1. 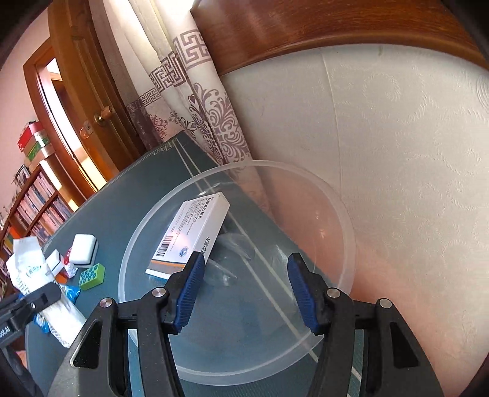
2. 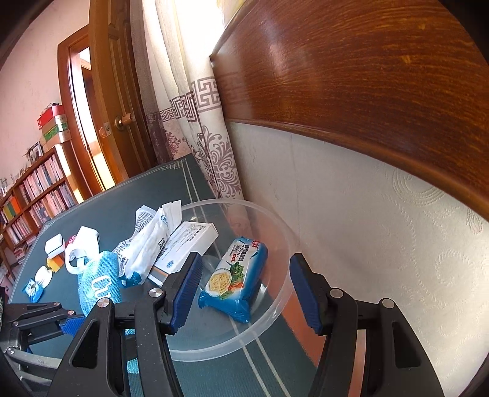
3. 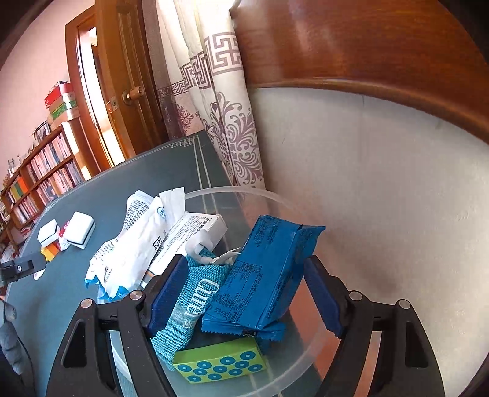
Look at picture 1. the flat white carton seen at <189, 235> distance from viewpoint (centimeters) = 17.0
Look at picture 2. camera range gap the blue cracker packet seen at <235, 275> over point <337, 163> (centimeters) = 8.4
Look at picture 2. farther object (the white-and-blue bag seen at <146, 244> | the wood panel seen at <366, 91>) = white-and-blue bag
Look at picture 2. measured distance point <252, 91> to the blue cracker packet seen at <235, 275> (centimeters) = 17.8
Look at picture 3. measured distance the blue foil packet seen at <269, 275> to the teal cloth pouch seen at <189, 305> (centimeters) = 5.8
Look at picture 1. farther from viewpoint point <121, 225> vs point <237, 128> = point <121, 225>
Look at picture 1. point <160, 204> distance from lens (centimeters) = 22.2
